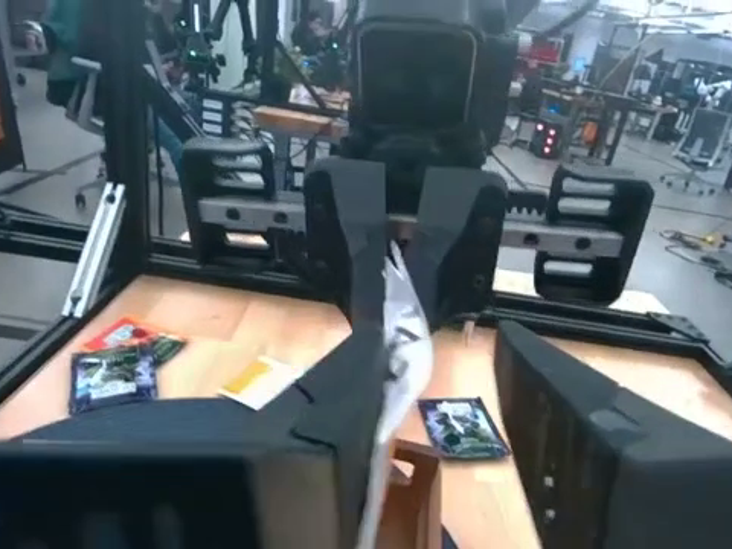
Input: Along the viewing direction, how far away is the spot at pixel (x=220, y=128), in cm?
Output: ~180.0 centimetres.
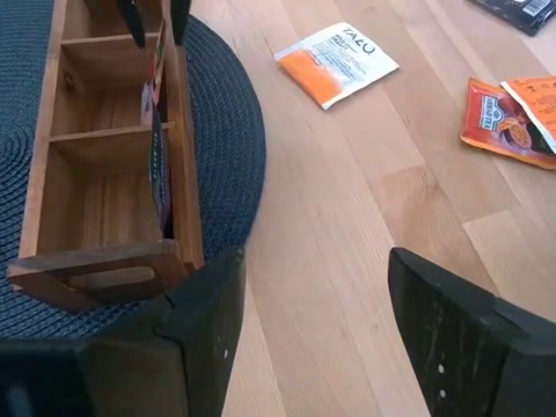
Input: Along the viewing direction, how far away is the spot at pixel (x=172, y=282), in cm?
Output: ~18.7 centimetres.
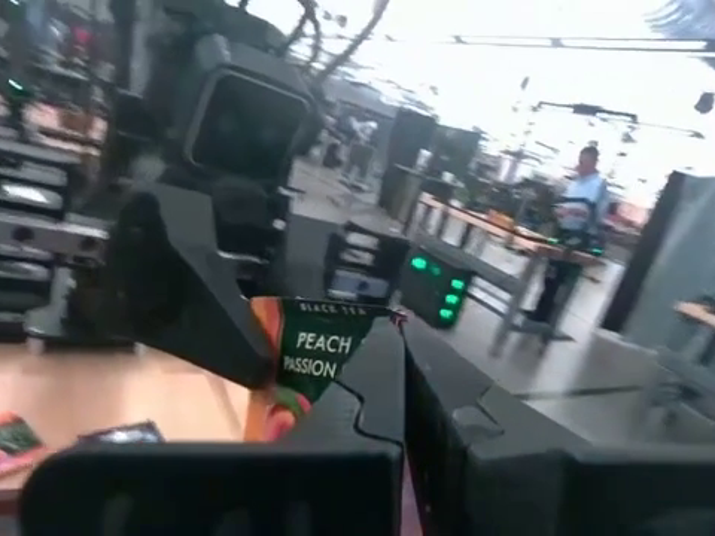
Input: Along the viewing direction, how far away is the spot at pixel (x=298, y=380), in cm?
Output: ~13.0 centimetres.
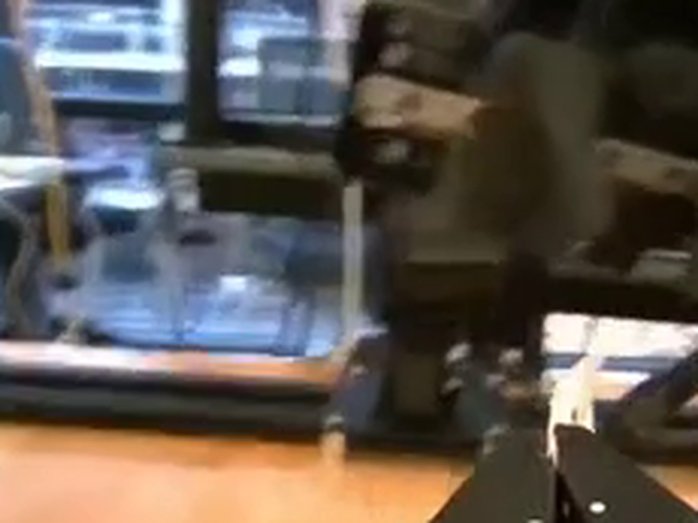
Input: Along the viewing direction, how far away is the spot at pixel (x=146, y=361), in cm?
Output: ~79.2 centimetres.
